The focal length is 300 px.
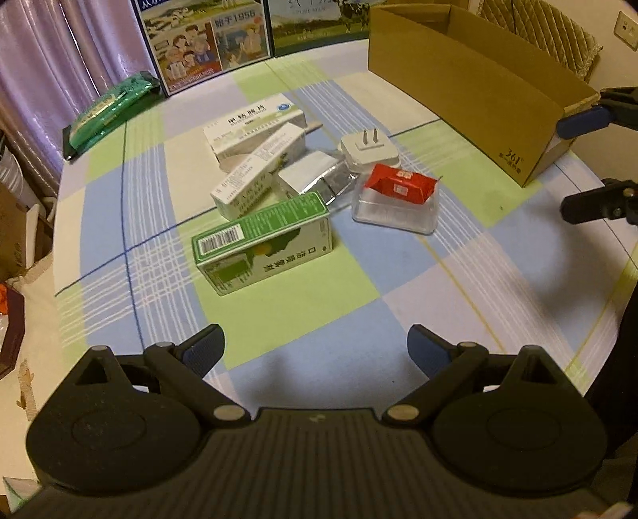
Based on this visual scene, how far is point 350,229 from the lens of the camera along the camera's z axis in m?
0.294

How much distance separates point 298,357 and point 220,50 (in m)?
0.516

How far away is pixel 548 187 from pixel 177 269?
47.5 cm

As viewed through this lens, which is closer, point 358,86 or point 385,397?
point 385,397

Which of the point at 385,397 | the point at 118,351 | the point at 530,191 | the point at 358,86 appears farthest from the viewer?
the point at 358,86

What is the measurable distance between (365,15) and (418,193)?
511 mm

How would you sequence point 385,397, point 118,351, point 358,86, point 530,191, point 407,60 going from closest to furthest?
1. point 385,397
2. point 118,351
3. point 530,191
4. point 407,60
5. point 358,86

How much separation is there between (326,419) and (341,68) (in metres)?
0.546

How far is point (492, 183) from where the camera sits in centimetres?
31.8

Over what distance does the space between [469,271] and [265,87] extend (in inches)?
16.16

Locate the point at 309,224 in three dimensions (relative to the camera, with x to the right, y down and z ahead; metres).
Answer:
(-0.006, -0.026, 0.235)

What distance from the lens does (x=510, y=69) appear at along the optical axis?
0.377 m

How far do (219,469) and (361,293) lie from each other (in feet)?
0.739

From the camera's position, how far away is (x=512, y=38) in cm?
32.7

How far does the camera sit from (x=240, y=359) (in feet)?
0.774

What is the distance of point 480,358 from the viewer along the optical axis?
0.081 meters

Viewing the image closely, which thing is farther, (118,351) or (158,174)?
(158,174)

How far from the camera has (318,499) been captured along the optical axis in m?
0.038

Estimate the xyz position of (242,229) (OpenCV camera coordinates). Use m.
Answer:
(-0.060, -0.023, 0.233)

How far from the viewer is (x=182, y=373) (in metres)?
0.074

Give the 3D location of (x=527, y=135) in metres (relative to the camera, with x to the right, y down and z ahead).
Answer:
(0.244, -0.141, 0.262)

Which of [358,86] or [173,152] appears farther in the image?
[358,86]

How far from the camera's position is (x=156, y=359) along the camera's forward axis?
3.09 inches
